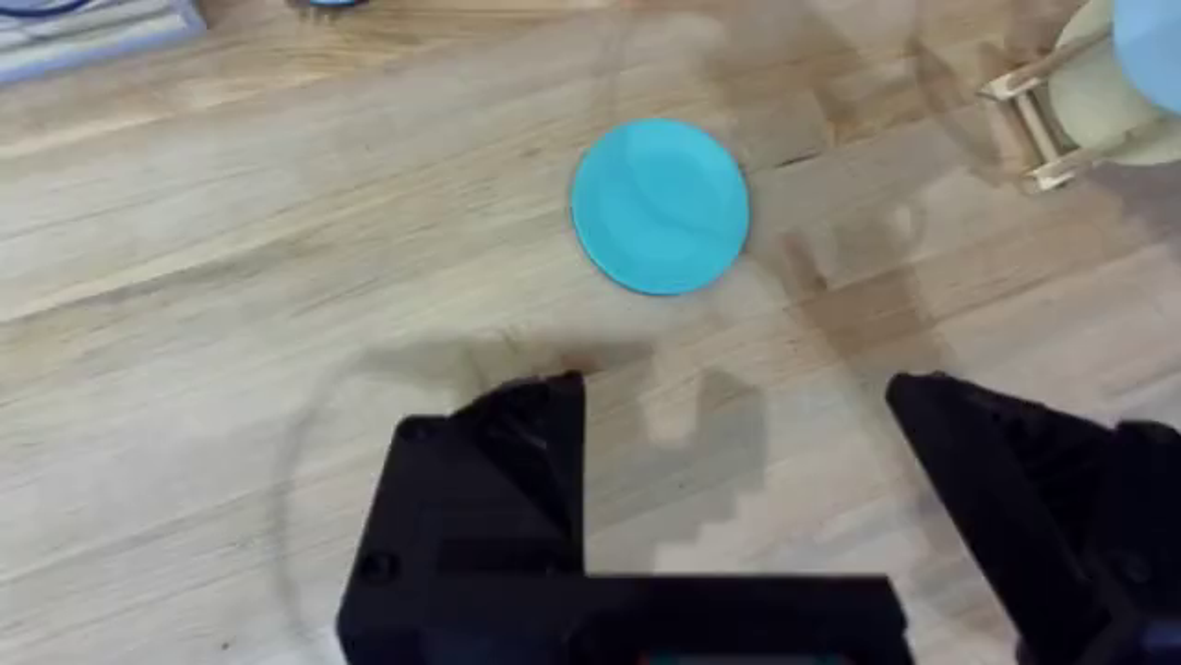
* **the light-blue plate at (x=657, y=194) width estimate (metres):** 0.115
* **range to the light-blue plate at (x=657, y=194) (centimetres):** 43.3
